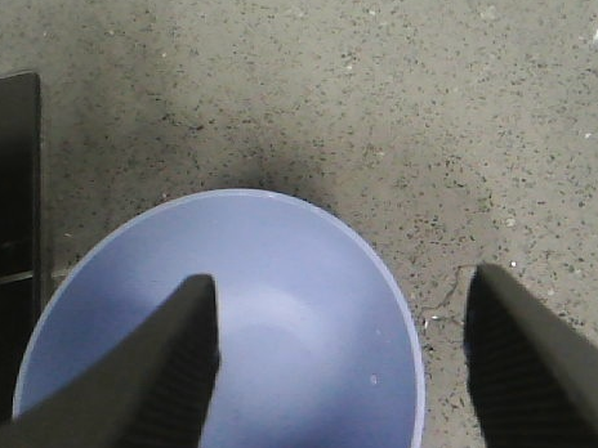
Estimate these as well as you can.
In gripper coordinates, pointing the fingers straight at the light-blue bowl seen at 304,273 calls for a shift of 1.9 centimeters to the left and 9.6 centimeters down.
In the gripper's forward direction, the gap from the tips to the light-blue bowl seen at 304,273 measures 16.6 centimeters.
